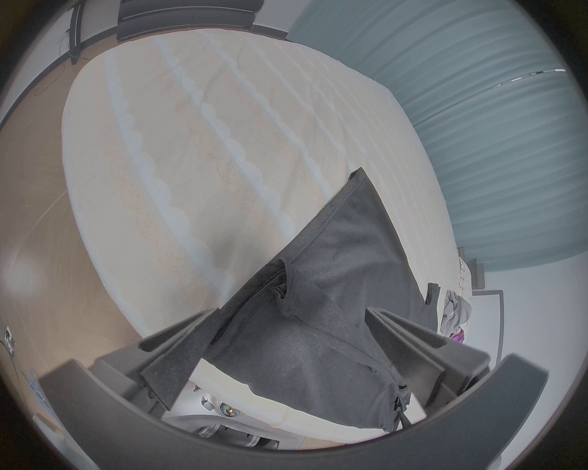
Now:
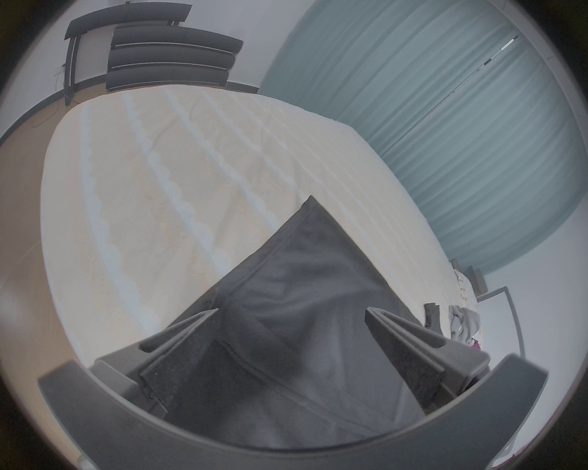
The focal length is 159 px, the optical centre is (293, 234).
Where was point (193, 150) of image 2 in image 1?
[248, 105]
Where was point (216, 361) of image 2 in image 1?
[282, 314]
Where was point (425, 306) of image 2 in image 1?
[429, 285]
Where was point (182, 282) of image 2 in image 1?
[254, 246]
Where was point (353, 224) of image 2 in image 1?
[387, 198]
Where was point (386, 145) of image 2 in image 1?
[421, 116]
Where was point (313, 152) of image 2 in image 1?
[358, 117]
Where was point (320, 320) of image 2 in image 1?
[356, 283]
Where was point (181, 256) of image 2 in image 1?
[253, 220]
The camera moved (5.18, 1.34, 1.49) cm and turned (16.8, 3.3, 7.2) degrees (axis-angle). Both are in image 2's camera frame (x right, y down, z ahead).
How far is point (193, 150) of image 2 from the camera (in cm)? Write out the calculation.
In image 1: (248, 105)
Lens distortion: too large to triangulate
Depth ≈ 17.0 cm
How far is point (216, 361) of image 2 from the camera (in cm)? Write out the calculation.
In image 1: (282, 314)
Lens distortion: too large to triangulate
Depth ≈ 9.1 cm
